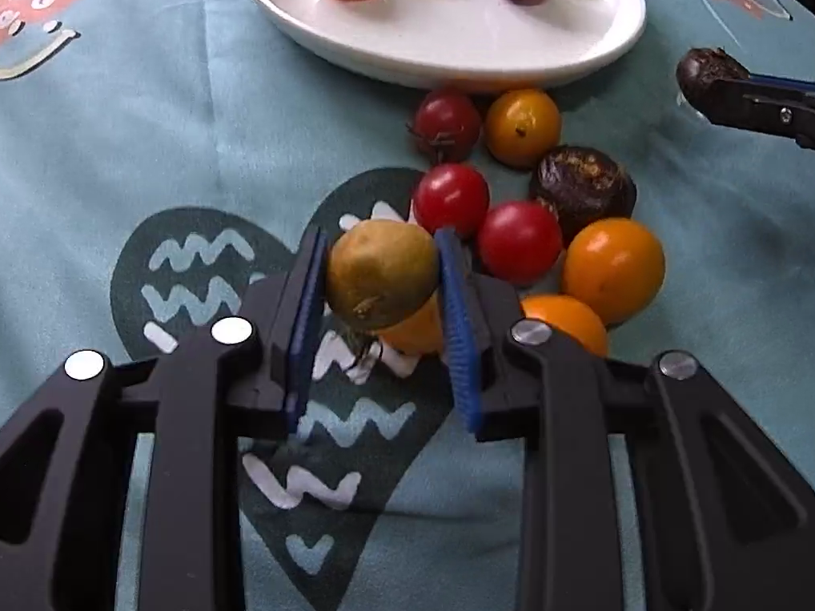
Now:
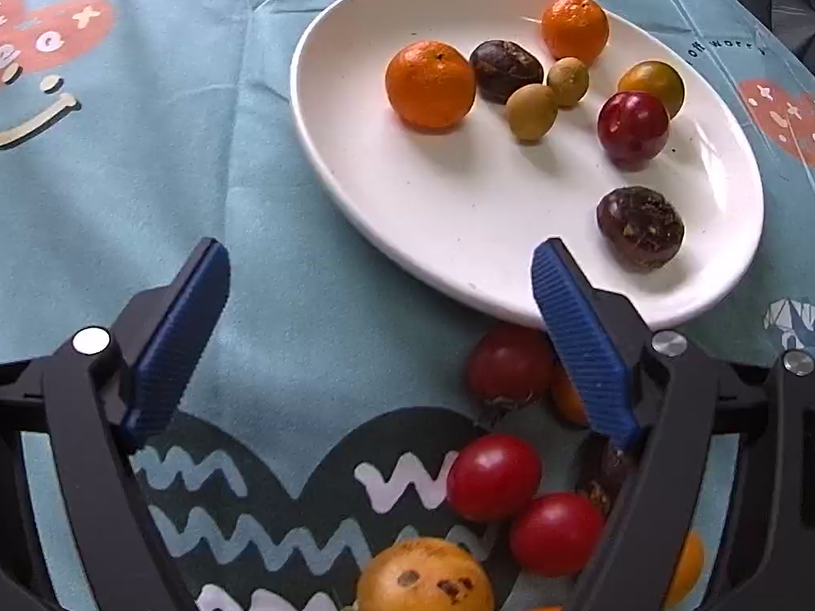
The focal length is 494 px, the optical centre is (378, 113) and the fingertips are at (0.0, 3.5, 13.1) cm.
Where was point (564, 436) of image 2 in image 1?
[510, 178]
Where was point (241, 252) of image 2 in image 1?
[224, 93]
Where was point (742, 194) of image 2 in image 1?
[627, 2]
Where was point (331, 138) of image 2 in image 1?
[281, 5]
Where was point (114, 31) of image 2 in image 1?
out of view
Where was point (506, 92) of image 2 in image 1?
out of view
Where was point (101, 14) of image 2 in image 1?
out of view
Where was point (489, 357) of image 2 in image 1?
[425, 111]
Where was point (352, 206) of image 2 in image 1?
[310, 31]
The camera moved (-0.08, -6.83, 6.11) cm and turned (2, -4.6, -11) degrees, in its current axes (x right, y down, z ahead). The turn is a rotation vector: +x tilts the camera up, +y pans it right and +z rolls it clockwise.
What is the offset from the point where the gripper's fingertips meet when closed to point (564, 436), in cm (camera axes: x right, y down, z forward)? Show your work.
Same point in image 1: (510, 178)
Lens distortion: too large to triangulate
Depth by eye ≈ 13.9 cm
Right of the camera ≈ 6.6 cm
Down from the camera ≈ 11.6 cm
From the fingertips = (right, down, depth) - fingertips = (6.6, 11.6, 13.9) - (0.0, 3.5, 13.1) = (6.6, 8.1, 0.8) cm
Would the fingertips close on that exact spot? no
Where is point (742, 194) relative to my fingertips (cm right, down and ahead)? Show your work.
Same point in image 1: (627, 2)
Lens distortion: too large to triangulate
Depth by eye ≈ 20.2 cm
Right of the camera ≈ 18.9 cm
Down from the camera ≈ 4.2 cm
From the fingertips = (right, down, depth) - fingertips = (18.9, 4.2, 20.2) - (0.0, 3.5, 13.1) = (18.9, 0.7, 7.1) cm
Would the fingertips close on that exact spot? no
